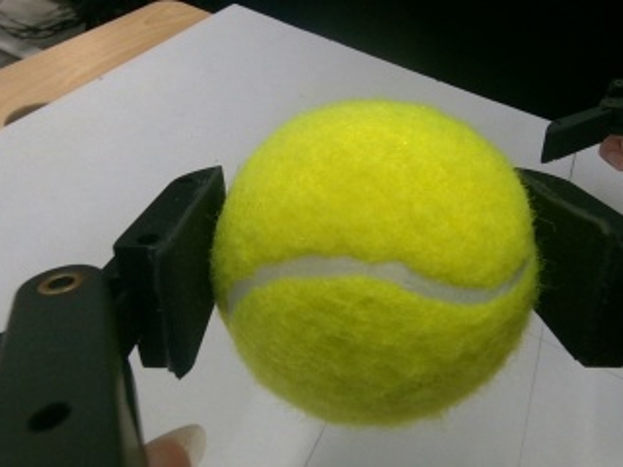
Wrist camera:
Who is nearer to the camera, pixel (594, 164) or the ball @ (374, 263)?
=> Comparing pixel (594, 164) and the ball @ (374, 263), the smaller distance from the camera belongs to the ball @ (374, 263).
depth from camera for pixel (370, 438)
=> Pixel (370, 438) sits 20.2cm from the camera.
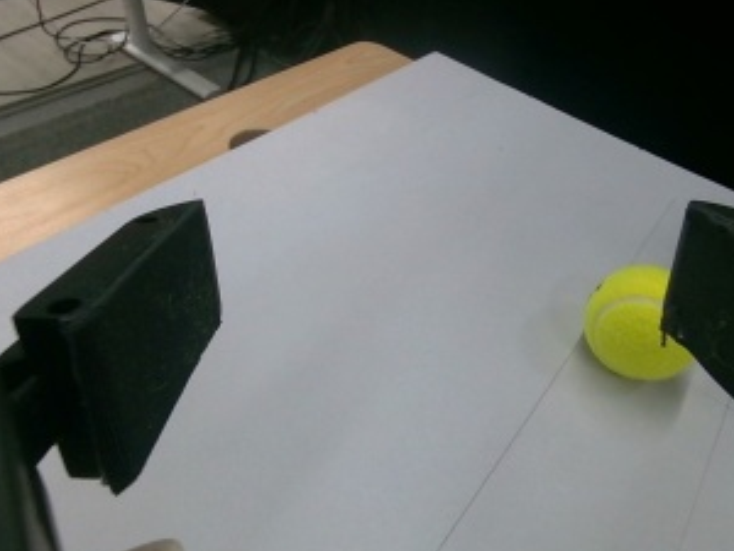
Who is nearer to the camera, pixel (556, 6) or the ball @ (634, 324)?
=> Comparing pixel (556, 6) and the ball @ (634, 324), the smaller distance from the camera belongs to the ball @ (634, 324).
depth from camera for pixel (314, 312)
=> Pixel (314, 312) sits 32.8cm from the camera.
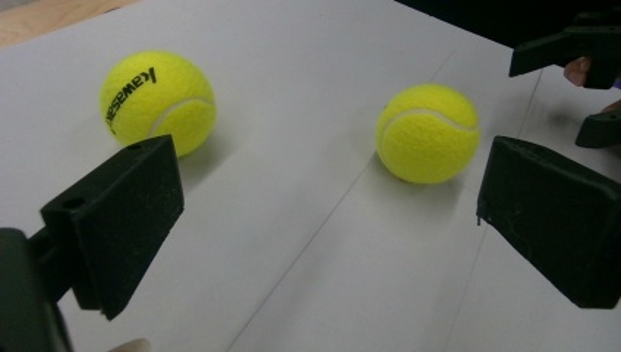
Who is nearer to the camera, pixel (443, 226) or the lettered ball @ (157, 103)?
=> Comparing pixel (443, 226) and the lettered ball @ (157, 103), the smaller distance from the camera belongs to the lettered ball @ (157, 103).
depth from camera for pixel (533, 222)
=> Pixel (533, 222) sits 7.3cm from the camera.
